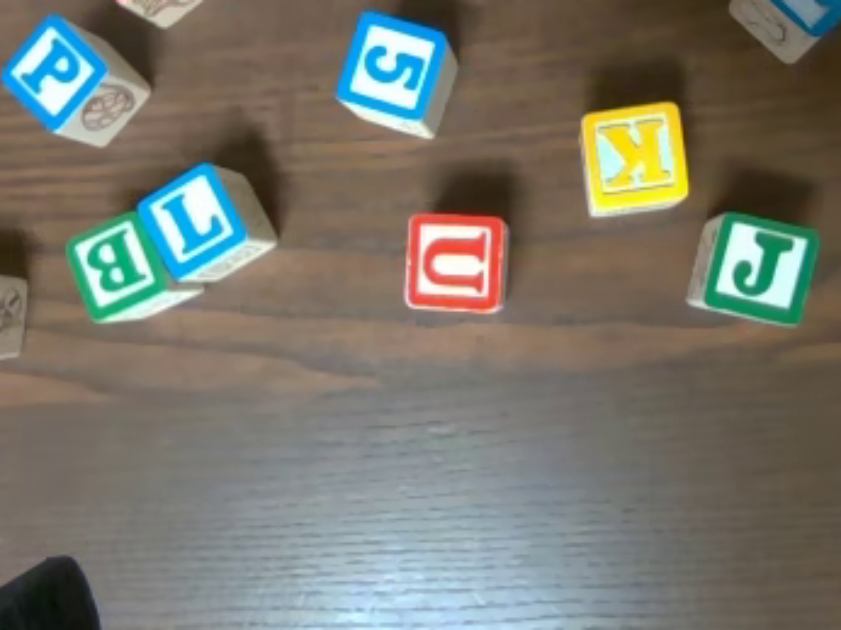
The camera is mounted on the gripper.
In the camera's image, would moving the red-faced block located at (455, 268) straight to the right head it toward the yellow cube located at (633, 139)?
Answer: yes
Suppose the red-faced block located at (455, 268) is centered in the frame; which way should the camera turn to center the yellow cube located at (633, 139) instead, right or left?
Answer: right
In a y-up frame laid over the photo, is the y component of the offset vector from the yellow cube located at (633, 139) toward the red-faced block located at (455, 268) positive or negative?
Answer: negative
